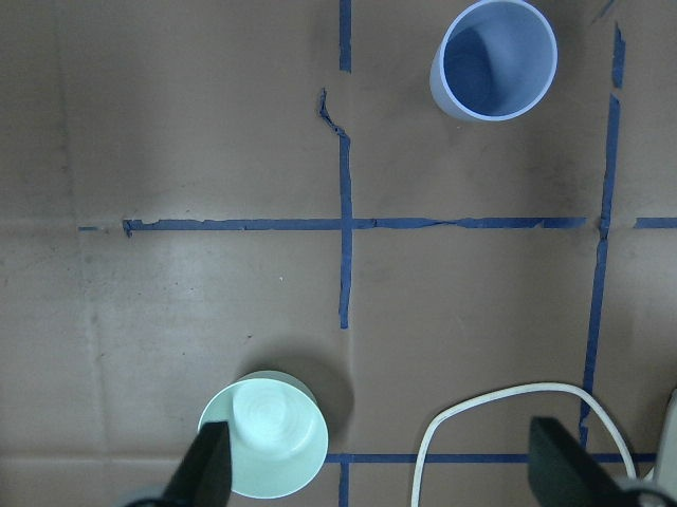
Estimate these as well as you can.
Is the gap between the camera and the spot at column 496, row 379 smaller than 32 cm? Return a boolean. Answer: False
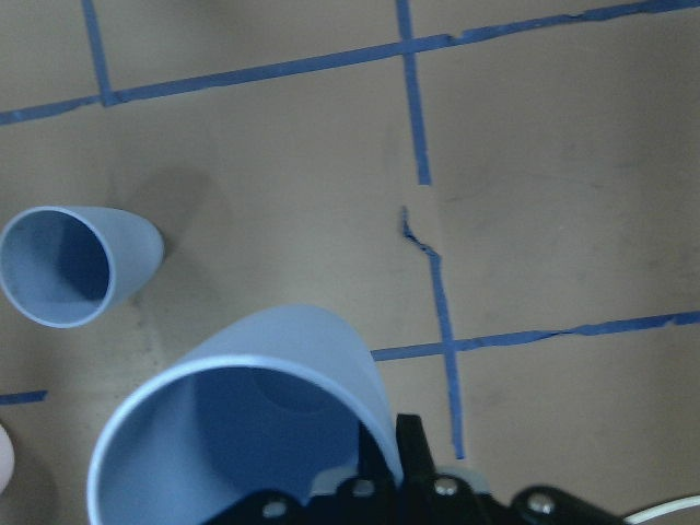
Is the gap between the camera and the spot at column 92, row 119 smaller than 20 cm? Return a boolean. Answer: False
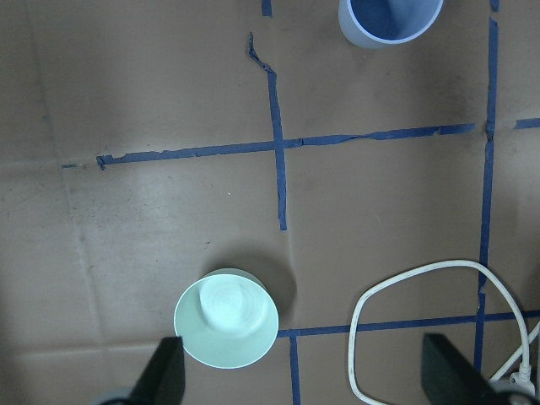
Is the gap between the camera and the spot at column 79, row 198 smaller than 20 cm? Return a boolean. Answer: False
